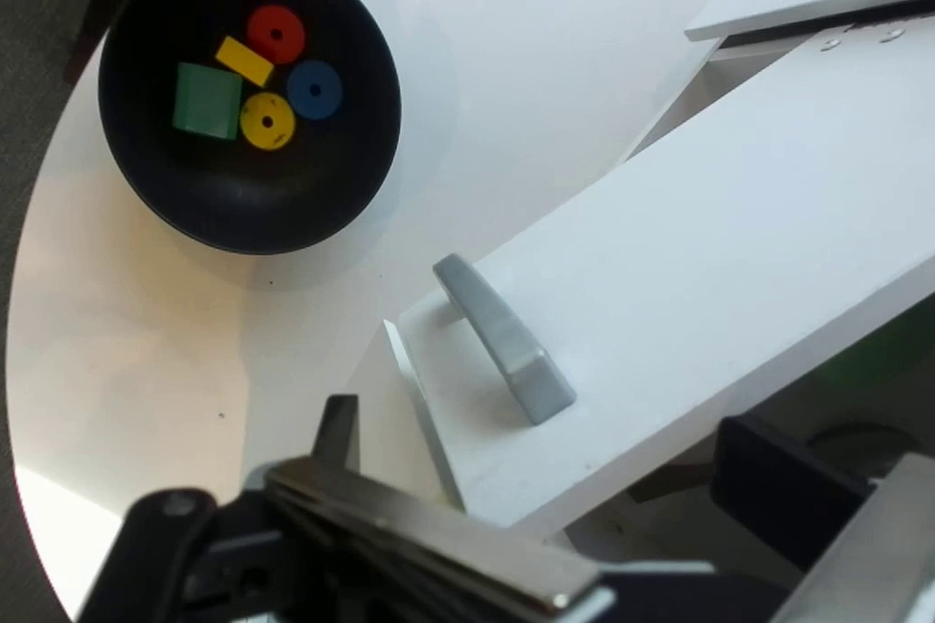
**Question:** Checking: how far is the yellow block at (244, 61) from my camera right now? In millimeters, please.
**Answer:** It's about 399 mm away.

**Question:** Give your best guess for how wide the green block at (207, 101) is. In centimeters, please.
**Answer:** I'd say 3.8 cm.

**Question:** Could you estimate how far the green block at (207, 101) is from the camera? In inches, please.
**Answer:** Roughly 15.8 in from the viewpoint.

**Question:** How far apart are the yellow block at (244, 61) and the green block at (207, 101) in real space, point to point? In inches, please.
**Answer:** Around 1.3 in.

